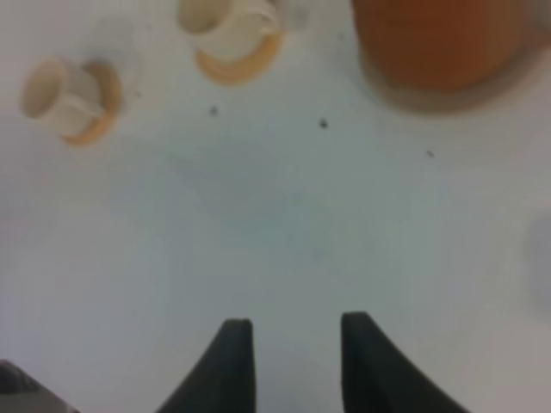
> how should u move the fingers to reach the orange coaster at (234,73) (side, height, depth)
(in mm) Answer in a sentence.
The hand-frame displacement from the fingertips to the orange coaster at (234,73) is 32 millimeters to the left, 21 millimeters up and 289 millimeters forward.
